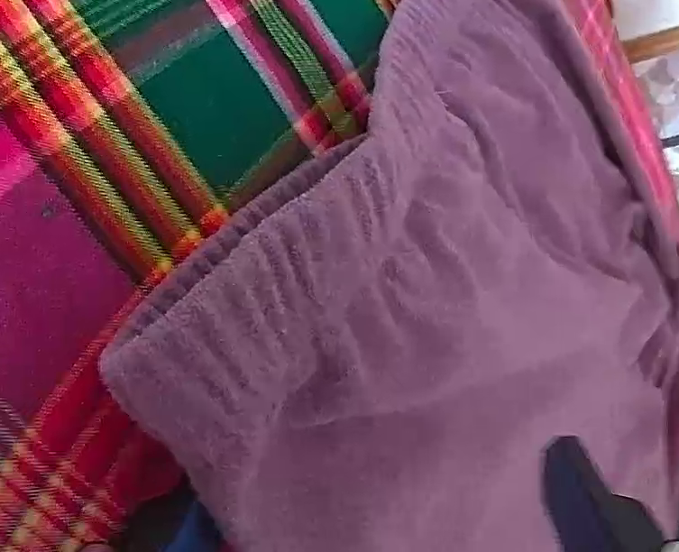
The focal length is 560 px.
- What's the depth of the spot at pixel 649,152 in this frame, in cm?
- around 51.6 cm
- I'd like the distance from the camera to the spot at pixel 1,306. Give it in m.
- around 0.093 m
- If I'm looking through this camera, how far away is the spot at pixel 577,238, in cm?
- around 26.2 cm
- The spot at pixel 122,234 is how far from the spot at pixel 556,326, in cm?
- around 18.2 cm
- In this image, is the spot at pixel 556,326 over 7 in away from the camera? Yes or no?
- yes
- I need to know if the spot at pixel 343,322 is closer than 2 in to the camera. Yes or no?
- no
